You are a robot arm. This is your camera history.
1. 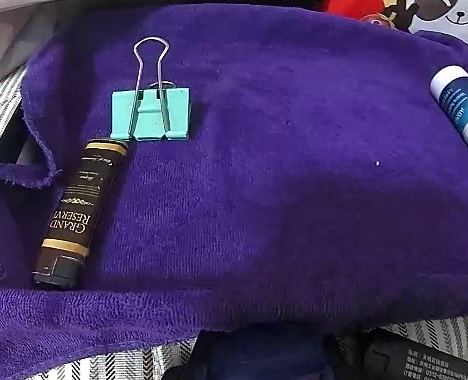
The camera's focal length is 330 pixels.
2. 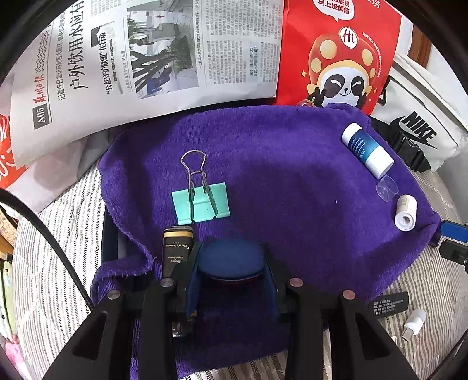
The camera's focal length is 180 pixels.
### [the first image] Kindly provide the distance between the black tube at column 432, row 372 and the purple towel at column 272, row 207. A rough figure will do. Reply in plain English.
Measured in 3D, the distance from the black tube at column 432, row 372 to the purple towel at column 272, row 207 is 10 centimeters.

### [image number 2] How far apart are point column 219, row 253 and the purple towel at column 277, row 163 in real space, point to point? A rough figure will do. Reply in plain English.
Measured in 3D, the distance from point column 219, row 253 to the purple towel at column 277, row 163 is 11 centimeters.

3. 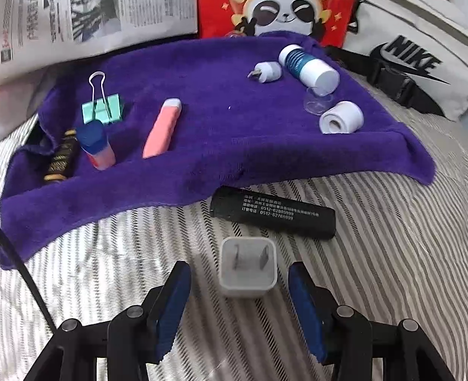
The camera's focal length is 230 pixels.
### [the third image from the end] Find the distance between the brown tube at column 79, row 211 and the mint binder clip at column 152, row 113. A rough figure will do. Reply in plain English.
As the crow flies, the brown tube at column 79, row 211 to the mint binder clip at column 152, row 113 is 6 centimeters.

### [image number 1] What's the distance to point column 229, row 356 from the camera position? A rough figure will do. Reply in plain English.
From the look of it, point column 229, row 356 is 9 centimeters from the camera.

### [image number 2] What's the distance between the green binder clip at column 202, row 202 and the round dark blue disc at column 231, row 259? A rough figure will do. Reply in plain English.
The straight-line distance between the green binder clip at column 202, row 202 and the round dark blue disc at column 231, row 259 is 5 centimeters.

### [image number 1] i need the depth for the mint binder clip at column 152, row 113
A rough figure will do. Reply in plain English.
The distance between the lens and the mint binder clip at column 152, row 113 is 16 centimeters.

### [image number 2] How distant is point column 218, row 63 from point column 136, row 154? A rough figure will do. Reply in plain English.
Taking depth into account, point column 136, row 154 and point column 218, row 63 are 12 centimeters apart.

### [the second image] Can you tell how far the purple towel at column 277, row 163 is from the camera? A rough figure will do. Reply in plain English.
The distance between the camera and the purple towel at column 277, row 163 comes out to 18 centimeters.

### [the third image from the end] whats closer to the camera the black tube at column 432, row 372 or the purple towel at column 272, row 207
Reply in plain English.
In the comparison between the black tube at column 432, row 372 and the purple towel at column 272, row 207, the closer to the camera is the black tube.

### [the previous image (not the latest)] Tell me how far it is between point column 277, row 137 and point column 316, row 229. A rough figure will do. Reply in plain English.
The segment joining point column 277, row 137 and point column 316, row 229 has a length of 12 centimeters.

